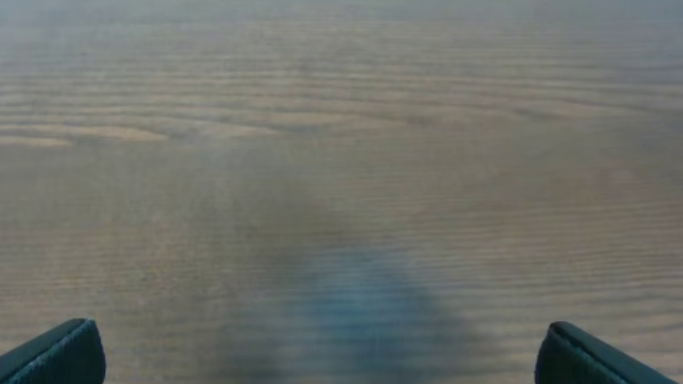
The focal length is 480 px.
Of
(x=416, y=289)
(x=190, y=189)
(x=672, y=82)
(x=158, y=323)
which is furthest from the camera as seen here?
(x=672, y=82)

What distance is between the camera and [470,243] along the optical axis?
0.27m

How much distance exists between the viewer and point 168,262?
0.809 ft

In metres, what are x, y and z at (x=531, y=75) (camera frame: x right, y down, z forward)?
(0.149, -0.092, 0.379)

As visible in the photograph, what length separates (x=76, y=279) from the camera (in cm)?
23.5

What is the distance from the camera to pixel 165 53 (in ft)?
1.19

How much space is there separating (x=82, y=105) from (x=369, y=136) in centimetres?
19.9

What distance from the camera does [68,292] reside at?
0.23 m

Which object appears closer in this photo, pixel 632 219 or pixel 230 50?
pixel 632 219

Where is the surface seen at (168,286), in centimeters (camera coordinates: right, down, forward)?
(-8.8, 4.8, 23.7)

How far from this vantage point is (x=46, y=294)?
0.23m

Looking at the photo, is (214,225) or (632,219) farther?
(632,219)

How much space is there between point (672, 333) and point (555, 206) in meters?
0.09

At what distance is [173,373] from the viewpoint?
21.1 cm

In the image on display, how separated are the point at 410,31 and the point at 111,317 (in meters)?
0.32

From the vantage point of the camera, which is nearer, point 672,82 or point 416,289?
point 416,289

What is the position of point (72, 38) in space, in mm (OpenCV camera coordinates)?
(-218, -124, 367)

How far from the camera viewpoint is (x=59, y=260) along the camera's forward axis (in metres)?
0.24

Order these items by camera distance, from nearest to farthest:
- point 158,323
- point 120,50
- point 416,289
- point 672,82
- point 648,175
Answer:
point 158,323 < point 416,289 < point 648,175 < point 120,50 < point 672,82

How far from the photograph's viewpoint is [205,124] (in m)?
0.32

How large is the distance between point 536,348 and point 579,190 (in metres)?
0.12

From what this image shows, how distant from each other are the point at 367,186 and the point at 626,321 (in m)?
0.15

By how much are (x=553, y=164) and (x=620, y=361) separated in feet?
0.85
